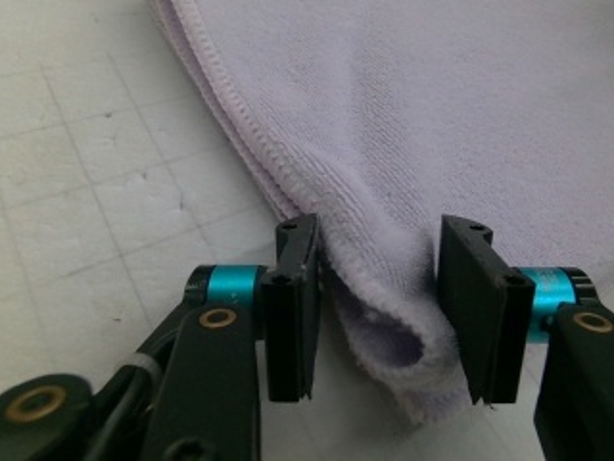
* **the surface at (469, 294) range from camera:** 7.8 cm.
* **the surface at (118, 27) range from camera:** 15.1 cm.
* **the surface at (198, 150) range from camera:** 12.9 cm.
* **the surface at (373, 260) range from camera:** 9.2 cm.
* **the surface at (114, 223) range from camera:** 11.2 cm.
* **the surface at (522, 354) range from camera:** 6.8 cm.
